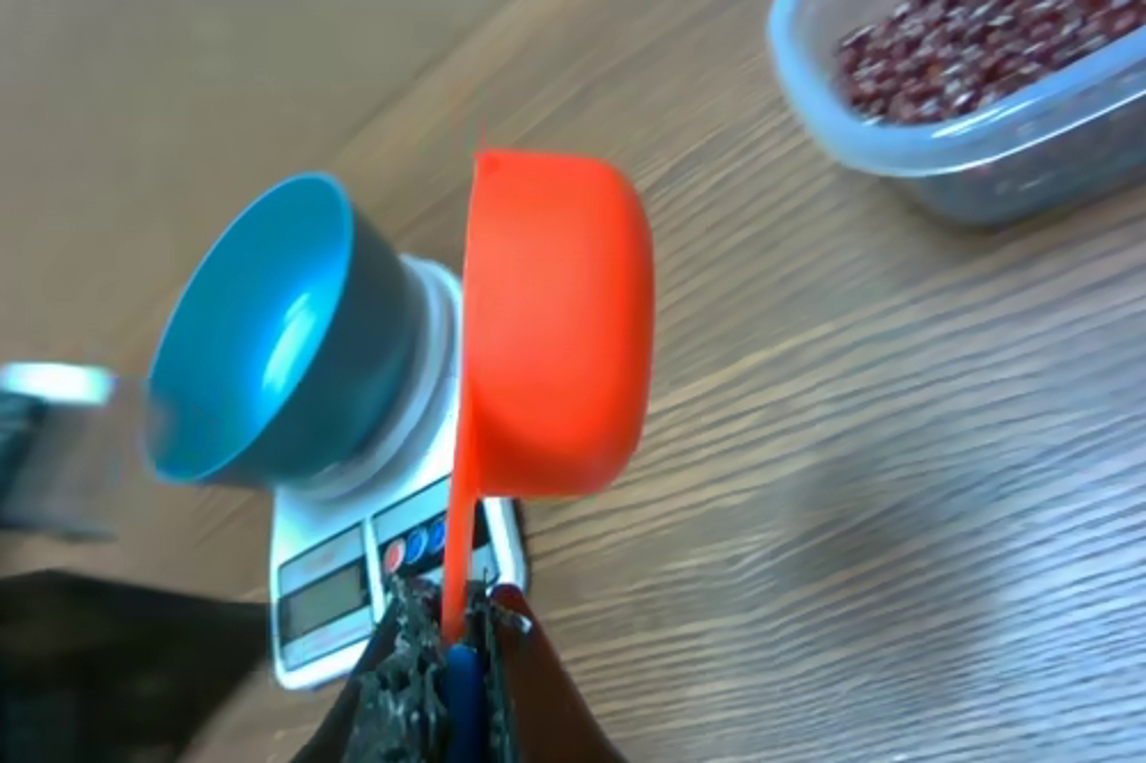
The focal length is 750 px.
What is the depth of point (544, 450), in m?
0.10
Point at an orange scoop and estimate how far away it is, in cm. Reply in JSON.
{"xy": [555, 317], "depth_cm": 9.3}
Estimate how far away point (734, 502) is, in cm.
27.2
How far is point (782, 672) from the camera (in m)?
0.24
